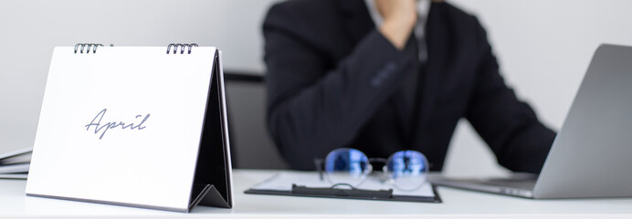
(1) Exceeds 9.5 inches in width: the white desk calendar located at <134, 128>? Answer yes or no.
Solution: No
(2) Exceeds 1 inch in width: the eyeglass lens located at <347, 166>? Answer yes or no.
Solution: Yes
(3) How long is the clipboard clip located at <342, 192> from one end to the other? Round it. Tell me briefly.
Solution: End to end, the clipboard clip located at <342, 192> spans about 4 inches.
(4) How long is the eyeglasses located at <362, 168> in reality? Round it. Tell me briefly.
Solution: The real-world length of the eyeglasses located at <362, 168> comes to approximately 6 inches.
